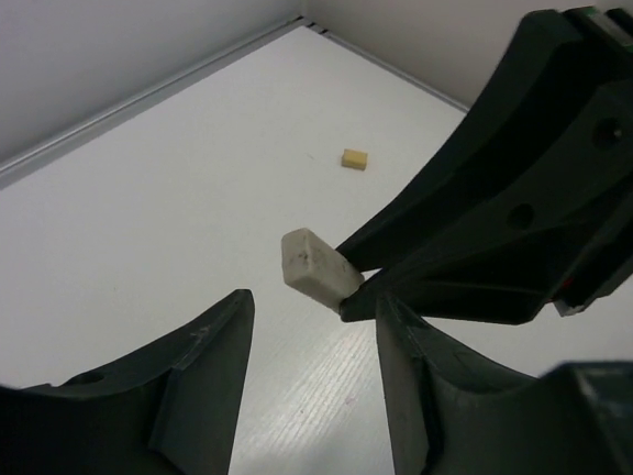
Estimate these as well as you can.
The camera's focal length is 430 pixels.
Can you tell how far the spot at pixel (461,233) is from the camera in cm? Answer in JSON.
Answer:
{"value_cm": 14.5}
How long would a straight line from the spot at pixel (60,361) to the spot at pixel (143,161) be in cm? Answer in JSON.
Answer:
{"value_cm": 25.5}
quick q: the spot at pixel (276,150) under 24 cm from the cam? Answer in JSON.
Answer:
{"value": false}
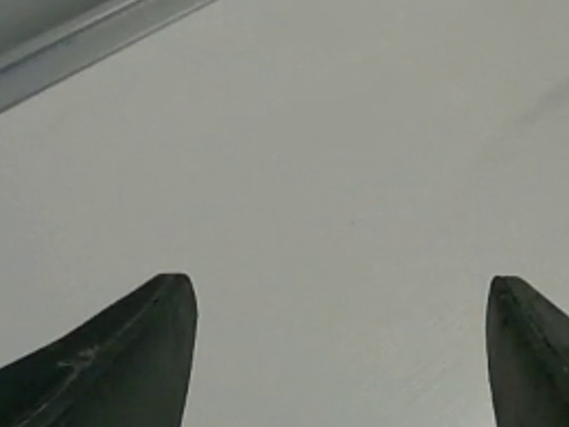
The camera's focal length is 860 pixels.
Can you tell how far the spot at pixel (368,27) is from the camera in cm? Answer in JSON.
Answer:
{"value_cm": 54.1}
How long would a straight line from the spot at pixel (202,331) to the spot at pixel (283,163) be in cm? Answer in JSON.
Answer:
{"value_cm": 10.9}
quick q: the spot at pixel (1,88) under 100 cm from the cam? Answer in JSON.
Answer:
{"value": true}
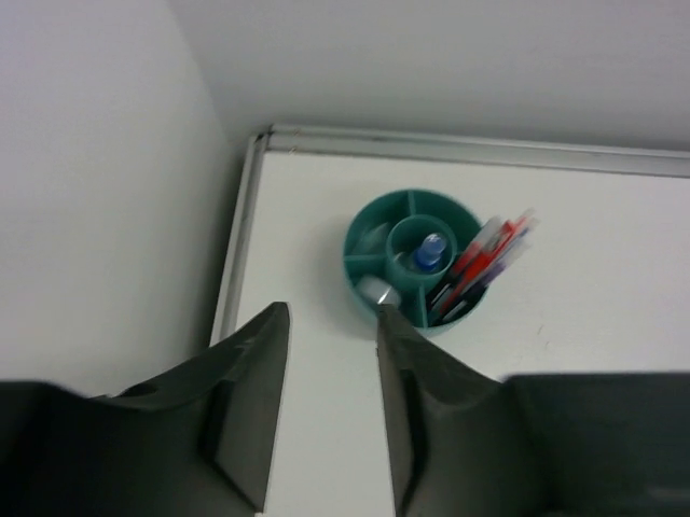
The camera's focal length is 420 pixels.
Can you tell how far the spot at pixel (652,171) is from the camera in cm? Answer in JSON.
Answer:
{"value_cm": 56.6}
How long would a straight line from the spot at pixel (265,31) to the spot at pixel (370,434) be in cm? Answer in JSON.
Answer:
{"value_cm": 46.6}
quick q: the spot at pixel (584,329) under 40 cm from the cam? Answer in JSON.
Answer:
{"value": false}
